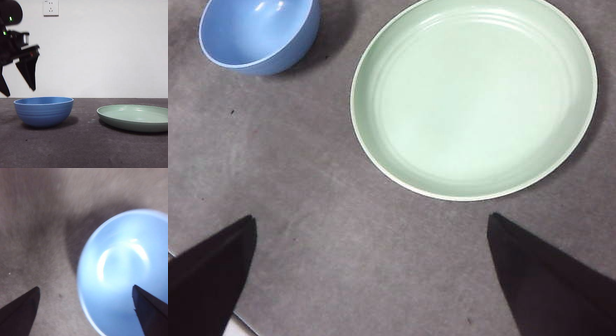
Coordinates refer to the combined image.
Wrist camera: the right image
What's the sideways correction so the jaws line up with the bowl at <262, 18>?
Options: 12.7 centimetres right | 12.7 centimetres left
12.7 centimetres left
Tell me the sideways offset of the empty plate at <473, 91> relative to the end effector.
Options: 9.0 centimetres right | 9.0 centimetres left
9.0 centimetres right
how far is the bowl at <262, 18> off the gripper line vertically in the hand cam
Options: 4.3 centimetres up | 4.3 centimetres down
4.3 centimetres up
how far ahead of the gripper tips is the empty plate at <473, 91> along its axis
Options: 13.2 centimetres | 4.7 centimetres | 22.1 centimetres | 7.9 centimetres
22.1 centimetres
What advance is still needed to bring the fingertips level with the bowl at <262, 18>?
Options: 61.9 centimetres | 35.1 centimetres
35.1 centimetres
